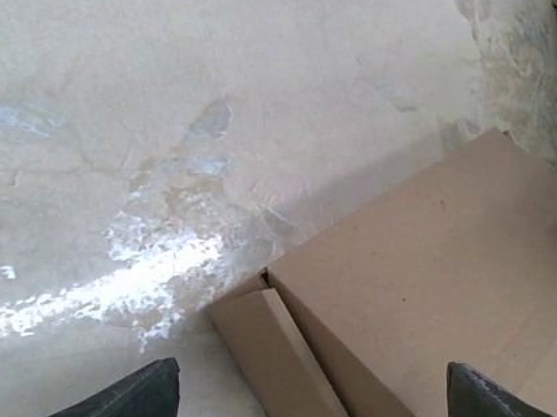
The box seen at (472, 265) is located four inches from the end effector's fingertips.
